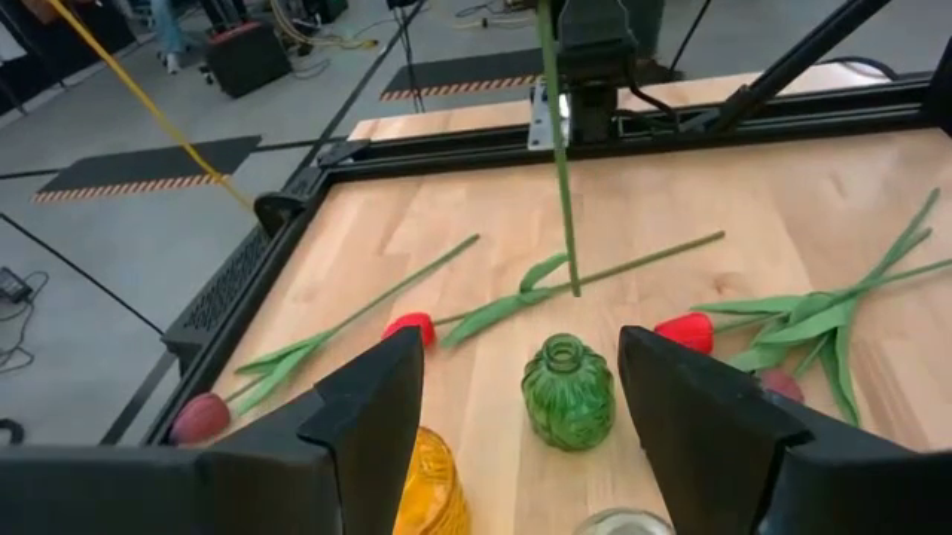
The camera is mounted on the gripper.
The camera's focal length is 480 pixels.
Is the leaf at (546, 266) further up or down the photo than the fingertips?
up
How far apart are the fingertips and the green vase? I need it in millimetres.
roughly 220 millimeters
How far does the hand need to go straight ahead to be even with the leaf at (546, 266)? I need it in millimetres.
roughly 315 millimeters
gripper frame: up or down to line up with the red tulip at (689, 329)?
down
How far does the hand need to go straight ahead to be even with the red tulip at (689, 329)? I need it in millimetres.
roughly 232 millimeters
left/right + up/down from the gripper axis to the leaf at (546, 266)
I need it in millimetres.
right: 49 millimeters / down: 89 millimeters
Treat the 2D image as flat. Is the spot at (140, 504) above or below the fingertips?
below
